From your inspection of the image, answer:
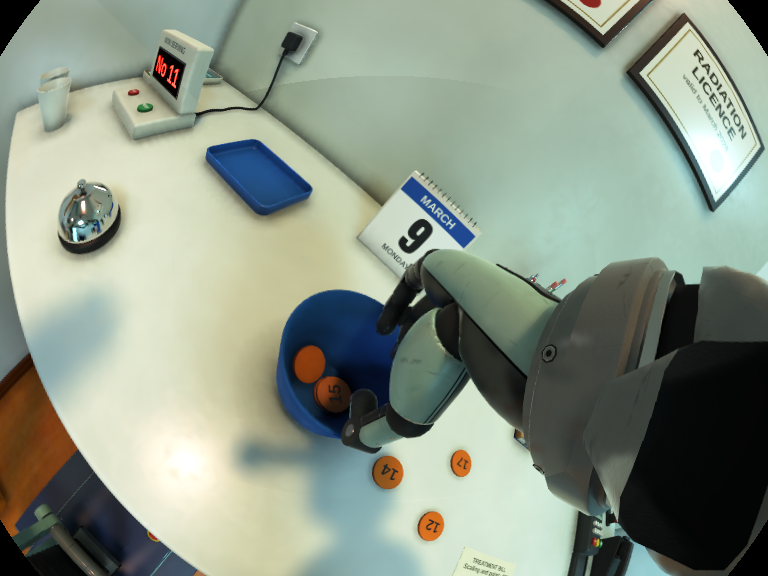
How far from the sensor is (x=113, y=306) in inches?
6.15

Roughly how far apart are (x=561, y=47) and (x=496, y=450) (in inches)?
24.56

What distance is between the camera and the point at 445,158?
0.42m

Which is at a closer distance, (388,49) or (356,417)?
(356,417)

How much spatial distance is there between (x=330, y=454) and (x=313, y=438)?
2.2 cm

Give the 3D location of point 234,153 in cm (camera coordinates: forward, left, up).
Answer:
(35.4, 24.2, 21.8)

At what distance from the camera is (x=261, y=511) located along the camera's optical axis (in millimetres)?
146

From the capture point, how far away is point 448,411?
31.5cm

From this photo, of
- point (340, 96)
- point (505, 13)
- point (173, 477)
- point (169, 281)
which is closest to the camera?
point (173, 477)

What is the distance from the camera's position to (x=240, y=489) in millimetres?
149

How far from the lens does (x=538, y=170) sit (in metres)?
0.36

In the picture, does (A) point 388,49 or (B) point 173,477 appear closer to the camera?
(B) point 173,477

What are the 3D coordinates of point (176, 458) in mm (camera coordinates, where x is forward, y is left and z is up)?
(133, 158, -130)

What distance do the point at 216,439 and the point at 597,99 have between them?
24.77 inches

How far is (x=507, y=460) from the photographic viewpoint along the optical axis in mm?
317

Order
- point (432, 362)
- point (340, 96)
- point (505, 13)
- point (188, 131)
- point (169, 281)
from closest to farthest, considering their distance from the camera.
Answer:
point (432, 362) < point (169, 281) < point (505, 13) < point (188, 131) < point (340, 96)

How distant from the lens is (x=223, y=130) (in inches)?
14.77

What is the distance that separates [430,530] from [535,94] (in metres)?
0.59

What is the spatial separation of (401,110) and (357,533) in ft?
1.91

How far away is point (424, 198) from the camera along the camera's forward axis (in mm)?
363

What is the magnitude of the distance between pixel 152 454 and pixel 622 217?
26.02 inches

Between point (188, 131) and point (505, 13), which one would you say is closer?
point (505, 13)

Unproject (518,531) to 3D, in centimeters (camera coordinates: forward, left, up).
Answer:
(24.4, -19.6, -35.5)
